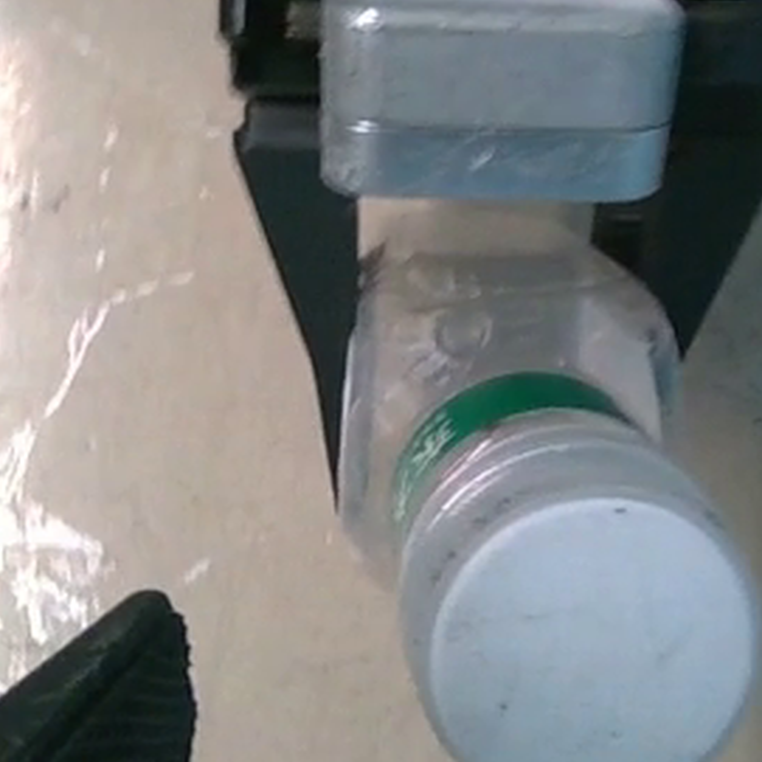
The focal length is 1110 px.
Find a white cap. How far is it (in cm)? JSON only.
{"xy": [577, 600], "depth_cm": 11.8}
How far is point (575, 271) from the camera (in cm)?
19.0
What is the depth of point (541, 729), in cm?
11.9
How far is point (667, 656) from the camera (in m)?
0.12
